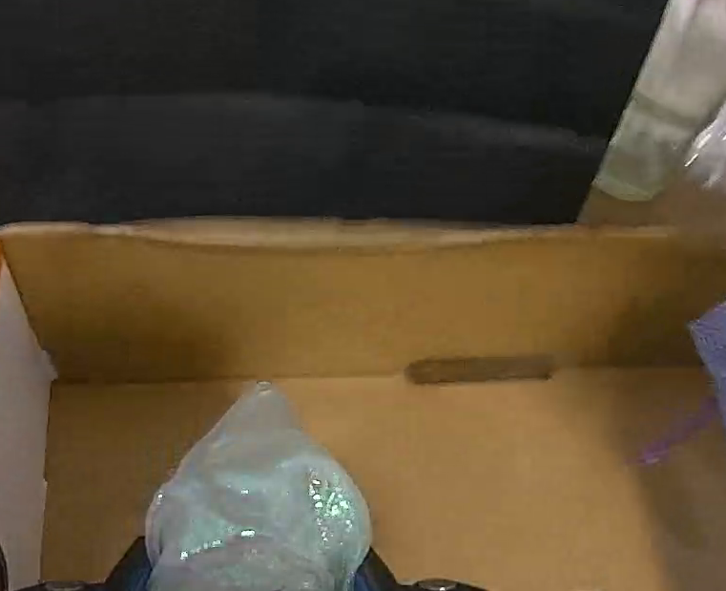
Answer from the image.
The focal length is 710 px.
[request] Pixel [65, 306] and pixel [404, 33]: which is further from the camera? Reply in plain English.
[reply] Pixel [404, 33] is the farther one.
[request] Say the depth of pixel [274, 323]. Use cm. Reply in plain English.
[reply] It's 22.3 centimeters away.
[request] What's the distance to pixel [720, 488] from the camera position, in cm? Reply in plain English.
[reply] The depth is 24.3 centimeters.
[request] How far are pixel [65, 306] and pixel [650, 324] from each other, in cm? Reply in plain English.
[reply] Best guess: 20.6 centimeters.
